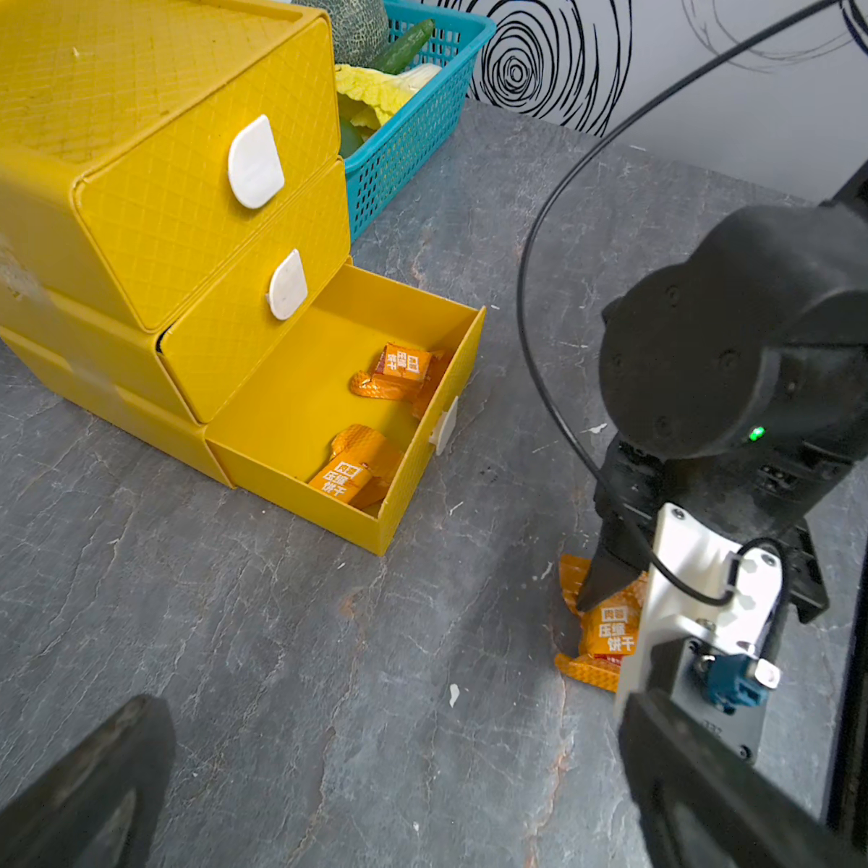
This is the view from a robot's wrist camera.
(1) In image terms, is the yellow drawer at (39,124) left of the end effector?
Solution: Yes.
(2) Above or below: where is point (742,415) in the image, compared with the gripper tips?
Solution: Above.
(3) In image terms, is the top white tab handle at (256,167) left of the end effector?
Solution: Yes.
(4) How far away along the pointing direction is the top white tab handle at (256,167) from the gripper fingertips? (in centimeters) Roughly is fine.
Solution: 22
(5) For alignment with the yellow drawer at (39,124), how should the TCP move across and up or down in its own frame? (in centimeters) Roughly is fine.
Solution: 16 to the left, then 11 up
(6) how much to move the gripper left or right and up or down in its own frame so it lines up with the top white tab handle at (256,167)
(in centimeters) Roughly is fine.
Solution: 7 to the left, then 9 up
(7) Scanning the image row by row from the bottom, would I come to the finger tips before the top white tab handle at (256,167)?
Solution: Yes.
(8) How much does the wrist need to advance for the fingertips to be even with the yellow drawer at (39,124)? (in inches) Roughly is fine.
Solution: 7
